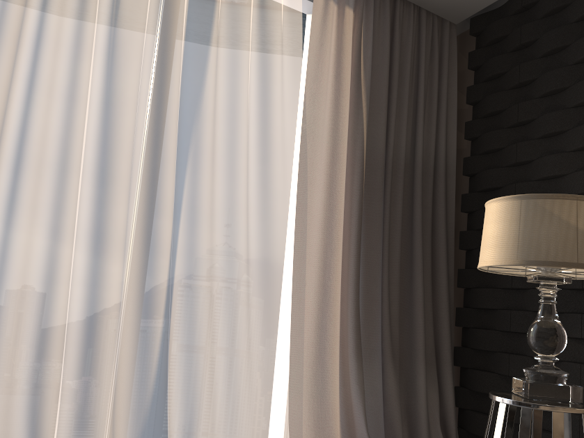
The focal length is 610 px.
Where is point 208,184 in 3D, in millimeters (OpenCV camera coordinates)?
(-343, -141, 2559)

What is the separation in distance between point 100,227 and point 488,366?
6.16 ft

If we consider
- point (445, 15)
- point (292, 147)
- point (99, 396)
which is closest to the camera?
point (99, 396)

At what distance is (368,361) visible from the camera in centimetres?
283

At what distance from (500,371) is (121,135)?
6.39 feet

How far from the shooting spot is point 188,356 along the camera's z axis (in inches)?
98.5

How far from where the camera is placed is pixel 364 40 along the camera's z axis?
3060mm

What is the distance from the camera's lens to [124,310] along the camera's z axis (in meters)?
2.40

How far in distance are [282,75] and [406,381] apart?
1581mm

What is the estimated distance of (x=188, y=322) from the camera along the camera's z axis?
2510 millimetres

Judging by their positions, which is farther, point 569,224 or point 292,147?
point 292,147

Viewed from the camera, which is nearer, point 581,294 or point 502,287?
point 581,294

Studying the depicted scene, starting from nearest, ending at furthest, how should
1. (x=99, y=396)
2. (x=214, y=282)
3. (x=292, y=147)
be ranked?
1. (x=99, y=396)
2. (x=214, y=282)
3. (x=292, y=147)

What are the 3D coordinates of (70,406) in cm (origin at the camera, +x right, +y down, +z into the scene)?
(-80, 68, 228)

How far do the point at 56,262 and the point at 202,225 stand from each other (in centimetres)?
58

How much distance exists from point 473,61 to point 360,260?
1.29 metres

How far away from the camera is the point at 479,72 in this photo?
3248mm

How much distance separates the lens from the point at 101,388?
2.25 meters

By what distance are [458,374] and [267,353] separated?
111 centimetres

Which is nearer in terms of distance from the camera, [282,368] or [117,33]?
[117,33]

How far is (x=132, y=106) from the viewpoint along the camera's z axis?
7.81 ft

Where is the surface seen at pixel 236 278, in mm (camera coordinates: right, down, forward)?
(-234, 250, 2609)

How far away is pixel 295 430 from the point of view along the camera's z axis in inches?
106
